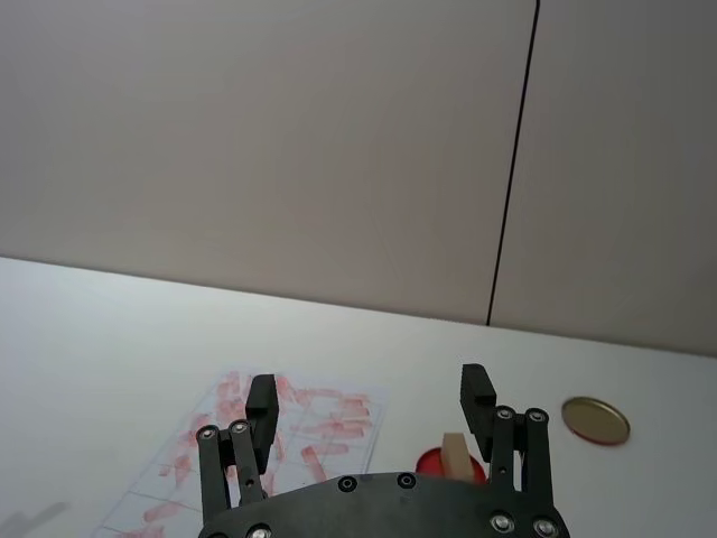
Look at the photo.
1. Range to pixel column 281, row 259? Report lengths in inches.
25.5 in
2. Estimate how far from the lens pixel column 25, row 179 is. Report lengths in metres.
0.701 m
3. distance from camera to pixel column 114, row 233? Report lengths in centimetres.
70.5 cm
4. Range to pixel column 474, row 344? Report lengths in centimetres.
56.7 cm
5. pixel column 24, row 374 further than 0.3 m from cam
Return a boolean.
True
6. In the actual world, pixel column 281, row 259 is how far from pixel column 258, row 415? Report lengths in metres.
0.506 m
